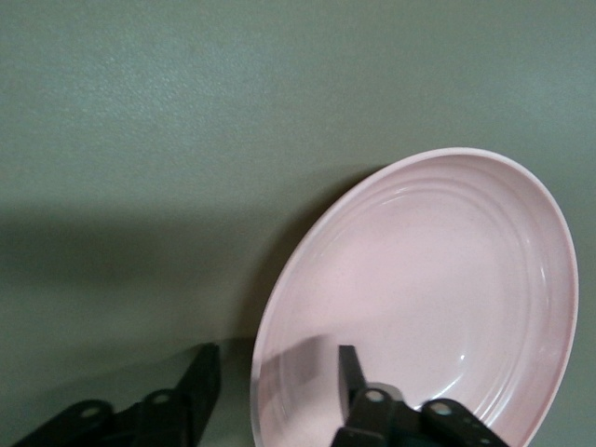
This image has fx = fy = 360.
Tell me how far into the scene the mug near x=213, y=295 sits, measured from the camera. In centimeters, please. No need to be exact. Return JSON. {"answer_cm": null}
How far is the pink plate near x=428, y=290 from me, looking through this camera in centimeters? No need to be exact. Return JSON. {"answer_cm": 19}
